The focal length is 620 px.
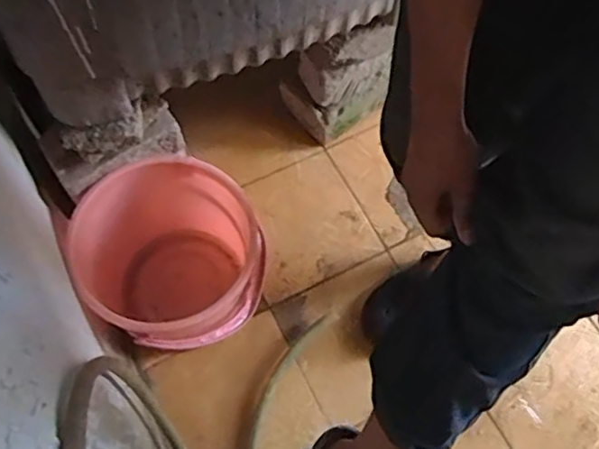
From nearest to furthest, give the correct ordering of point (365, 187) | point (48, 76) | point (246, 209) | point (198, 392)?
point (48, 76)
point (246, 209)
point (198, 392)
point (365, 187)

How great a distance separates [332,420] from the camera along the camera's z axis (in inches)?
40.25

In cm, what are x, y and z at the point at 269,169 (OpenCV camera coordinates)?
(-6.0, -10.8, 122.0)

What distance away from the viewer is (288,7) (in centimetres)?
79.1

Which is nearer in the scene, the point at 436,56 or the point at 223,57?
the point at 436,56

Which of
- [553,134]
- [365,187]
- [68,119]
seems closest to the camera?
[553,134]

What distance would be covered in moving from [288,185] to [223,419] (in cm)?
45.5

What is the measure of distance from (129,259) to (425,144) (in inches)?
27.81

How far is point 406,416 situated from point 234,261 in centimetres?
53.3

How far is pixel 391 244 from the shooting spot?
114.7 cm

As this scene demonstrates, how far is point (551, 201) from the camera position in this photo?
497 millimetres

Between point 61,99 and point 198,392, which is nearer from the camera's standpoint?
point 61,99

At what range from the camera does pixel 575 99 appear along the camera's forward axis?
474mm

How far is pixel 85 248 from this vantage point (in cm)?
92.9

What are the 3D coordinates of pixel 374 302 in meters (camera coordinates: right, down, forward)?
(0.131, 0.136, 1.077)

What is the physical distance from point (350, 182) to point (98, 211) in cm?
49.2

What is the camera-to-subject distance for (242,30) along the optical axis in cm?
78.6

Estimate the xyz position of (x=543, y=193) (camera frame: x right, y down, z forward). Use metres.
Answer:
(0.196, -0.025, 0.500)

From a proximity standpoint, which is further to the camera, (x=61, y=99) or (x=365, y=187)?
(x=365, y=187)

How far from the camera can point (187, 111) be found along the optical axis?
1.208 m

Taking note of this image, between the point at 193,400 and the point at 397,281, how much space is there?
0.404m

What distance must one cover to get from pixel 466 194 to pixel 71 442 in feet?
1.325

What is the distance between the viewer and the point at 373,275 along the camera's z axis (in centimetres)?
112.0
